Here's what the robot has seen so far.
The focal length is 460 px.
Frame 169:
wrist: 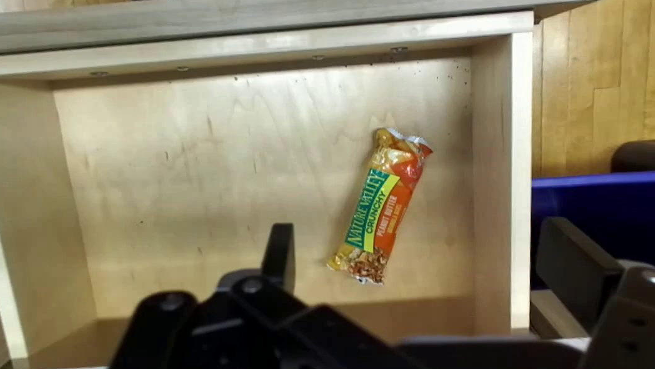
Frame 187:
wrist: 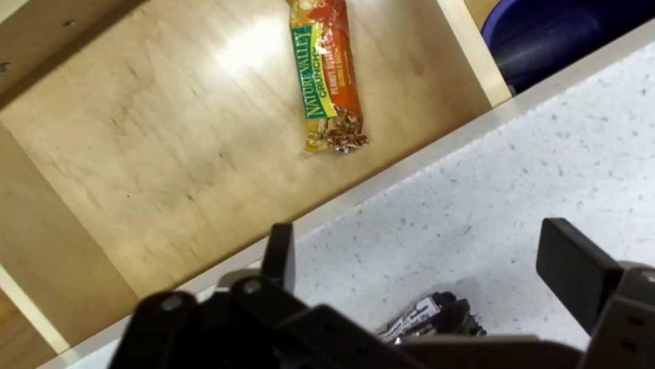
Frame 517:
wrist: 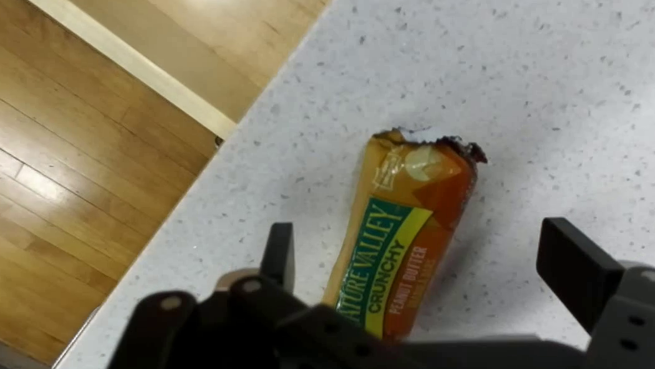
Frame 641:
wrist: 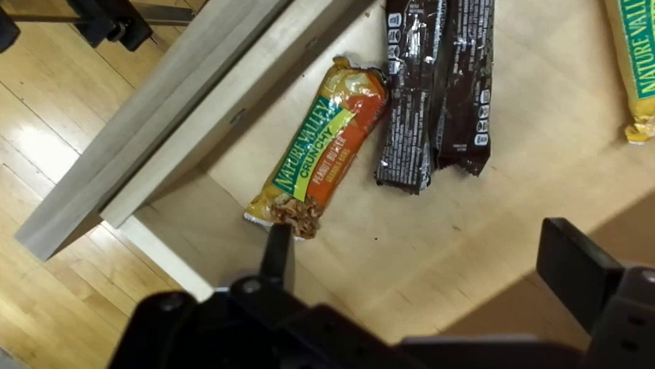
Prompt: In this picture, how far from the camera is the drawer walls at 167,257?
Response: 9.7 inches

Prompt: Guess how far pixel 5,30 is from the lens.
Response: 8.5 inches

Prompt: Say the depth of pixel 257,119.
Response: 12.1 inches

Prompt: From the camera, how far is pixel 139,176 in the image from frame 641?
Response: 9.0 inches

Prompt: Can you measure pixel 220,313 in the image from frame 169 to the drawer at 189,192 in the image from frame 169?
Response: 11.7 inches

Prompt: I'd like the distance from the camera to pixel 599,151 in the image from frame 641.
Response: 11.2 inches

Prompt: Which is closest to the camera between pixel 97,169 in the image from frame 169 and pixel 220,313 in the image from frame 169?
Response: Pixel 220,313 in the image from frame 169

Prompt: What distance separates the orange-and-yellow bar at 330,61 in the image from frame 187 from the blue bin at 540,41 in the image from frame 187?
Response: 29.7 inches

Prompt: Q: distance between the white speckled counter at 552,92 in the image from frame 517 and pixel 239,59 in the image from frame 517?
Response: 8.5 inches

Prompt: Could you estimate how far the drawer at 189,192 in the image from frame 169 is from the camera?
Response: 15.5 inches

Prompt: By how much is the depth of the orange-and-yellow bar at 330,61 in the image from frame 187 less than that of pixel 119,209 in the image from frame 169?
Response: 2.8 inches

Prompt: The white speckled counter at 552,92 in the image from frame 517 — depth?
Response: 7.0 inches

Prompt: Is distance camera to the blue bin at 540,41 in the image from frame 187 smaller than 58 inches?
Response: Yes

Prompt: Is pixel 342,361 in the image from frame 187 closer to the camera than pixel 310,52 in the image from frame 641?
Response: Yes

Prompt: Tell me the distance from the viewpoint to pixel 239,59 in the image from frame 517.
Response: 12.8 inches

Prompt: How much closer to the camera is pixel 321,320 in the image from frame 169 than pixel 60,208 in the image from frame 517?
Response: 42.7 inches

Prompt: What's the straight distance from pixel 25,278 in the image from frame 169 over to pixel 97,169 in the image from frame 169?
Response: 4.0 inches

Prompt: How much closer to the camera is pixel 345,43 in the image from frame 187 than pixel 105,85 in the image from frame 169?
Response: 2.0 inches

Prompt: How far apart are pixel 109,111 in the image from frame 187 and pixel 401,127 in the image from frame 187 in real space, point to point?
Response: 9.5 inches

